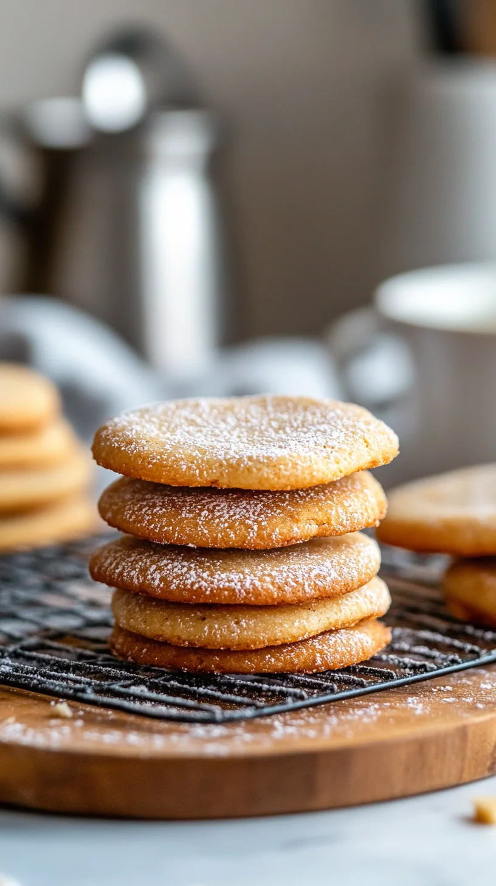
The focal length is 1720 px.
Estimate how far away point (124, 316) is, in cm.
89.2
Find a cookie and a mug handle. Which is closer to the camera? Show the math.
Cookie: at (244, 443), depth ≈ 44.4 cm
Mug handle: at (370, 361), depth ≈ 64.3 cm
Depths: 44.4 < 64.3
Closer: cookie
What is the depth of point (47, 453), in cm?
60.7
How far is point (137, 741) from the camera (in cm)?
40.4
